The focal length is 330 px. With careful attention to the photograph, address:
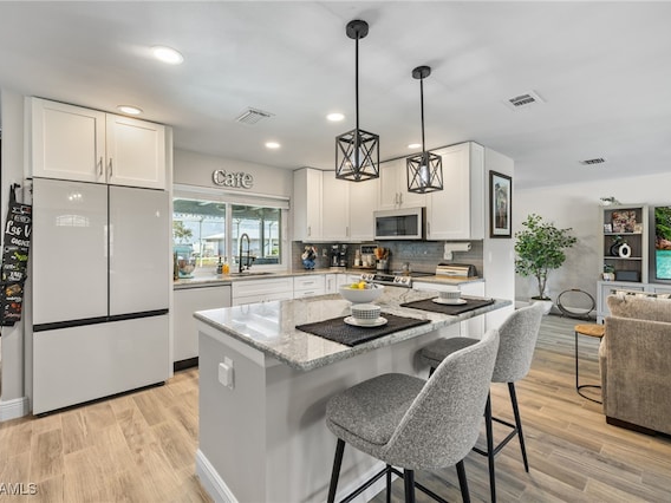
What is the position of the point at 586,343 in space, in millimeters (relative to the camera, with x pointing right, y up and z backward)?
(3201, -1168, -4270)

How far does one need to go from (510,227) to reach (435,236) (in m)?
1.07

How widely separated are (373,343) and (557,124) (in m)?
3.11

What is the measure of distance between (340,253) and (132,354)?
3.22 m

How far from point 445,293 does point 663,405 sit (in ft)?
5.36

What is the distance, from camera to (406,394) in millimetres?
1429

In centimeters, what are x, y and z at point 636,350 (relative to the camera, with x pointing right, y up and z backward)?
(203, -67, -226)

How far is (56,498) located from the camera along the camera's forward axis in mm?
1695

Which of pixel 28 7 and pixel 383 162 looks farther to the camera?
pixel 383 162

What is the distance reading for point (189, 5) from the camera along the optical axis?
5.16 feet

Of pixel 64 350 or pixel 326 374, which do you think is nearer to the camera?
pixel 326 374

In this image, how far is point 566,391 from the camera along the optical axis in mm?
2925

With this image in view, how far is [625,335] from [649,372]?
25 cm

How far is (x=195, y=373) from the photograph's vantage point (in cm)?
334

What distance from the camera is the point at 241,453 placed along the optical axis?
149 cm

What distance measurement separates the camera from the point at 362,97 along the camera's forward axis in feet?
8.38

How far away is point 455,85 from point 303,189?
2.78 metres

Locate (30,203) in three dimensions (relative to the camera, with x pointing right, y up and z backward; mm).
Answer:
(-2343, 367, -2535)

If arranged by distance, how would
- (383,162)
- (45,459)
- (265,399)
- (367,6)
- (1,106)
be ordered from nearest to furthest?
(265,399)
(367,6)
(45,459)
(1,106)
(383,162)

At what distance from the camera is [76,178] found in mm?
2635

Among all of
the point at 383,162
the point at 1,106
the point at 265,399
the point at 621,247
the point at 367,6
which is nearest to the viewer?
the point at 265,399

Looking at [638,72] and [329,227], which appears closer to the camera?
[638,72]

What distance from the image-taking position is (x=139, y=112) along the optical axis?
2830 mm
